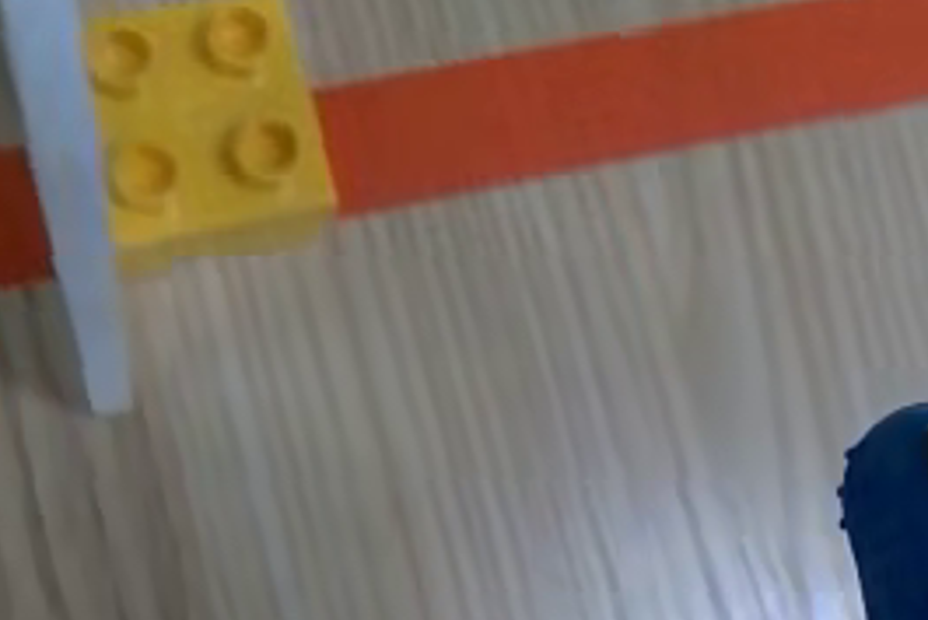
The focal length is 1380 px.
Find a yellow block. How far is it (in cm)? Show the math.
Pixel: (211, 145)
Opposite edges: (187, 6), (231, 254)
Span in pixels = sqrt((231 - 187)**2 + (254 - 6)**2) = 252 px
True span ~ 3.3 cm
Depth = focal length * true span / span in pixels = 1380 * 3.3 / 252 = 18.1 cm
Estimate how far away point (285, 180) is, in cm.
18.0
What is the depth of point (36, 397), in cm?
19.3
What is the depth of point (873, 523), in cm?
10.7
